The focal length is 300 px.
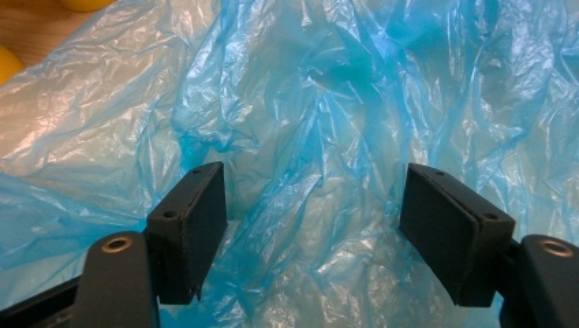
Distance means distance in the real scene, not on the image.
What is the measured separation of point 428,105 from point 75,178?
0.14 meters

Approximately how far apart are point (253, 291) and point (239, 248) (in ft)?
0.06

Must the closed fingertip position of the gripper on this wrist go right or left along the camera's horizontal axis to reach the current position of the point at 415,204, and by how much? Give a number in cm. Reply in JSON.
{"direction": "right", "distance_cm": 2.8}

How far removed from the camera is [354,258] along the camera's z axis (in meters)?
0.10

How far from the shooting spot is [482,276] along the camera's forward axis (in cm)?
6.7

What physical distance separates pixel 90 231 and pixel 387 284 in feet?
0.30

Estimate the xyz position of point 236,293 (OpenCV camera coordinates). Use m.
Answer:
(-0.017, 0.043, 0.098)

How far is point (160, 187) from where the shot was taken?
9.4 cm

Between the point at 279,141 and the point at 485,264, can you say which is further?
the point at 279,141

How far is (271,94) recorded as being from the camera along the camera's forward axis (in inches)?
4.72

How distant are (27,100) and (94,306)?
0.297 ft

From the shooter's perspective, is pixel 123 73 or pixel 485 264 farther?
pixel 123 73

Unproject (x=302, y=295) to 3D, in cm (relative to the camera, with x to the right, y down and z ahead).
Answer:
(0.4, 4.3, 9.6)

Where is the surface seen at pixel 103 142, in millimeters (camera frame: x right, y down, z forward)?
(-65, -7, 103)

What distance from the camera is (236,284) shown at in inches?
3.87

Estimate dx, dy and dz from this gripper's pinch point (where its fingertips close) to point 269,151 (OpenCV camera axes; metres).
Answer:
(-0.016, -0.011, 0.002)

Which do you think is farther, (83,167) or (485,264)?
(83,167)

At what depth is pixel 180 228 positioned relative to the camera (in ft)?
0.21

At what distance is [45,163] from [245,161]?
6.7cm

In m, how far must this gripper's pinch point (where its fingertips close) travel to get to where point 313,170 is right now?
0.004

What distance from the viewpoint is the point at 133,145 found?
0.11m

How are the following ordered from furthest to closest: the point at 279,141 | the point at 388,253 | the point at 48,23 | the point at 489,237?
1. the point at 48,23
2. the point at 279,141
3. the point at 388,253
4. the point at 489,237

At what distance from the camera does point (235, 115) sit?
11.5 cm

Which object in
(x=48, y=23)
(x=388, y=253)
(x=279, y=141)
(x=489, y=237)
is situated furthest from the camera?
(x=48, y=23)

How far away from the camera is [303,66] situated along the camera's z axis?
0.12 metres

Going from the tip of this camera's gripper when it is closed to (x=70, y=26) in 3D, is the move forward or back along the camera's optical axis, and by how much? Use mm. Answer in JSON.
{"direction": "forward", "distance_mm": 52}

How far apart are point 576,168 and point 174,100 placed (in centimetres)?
15.8
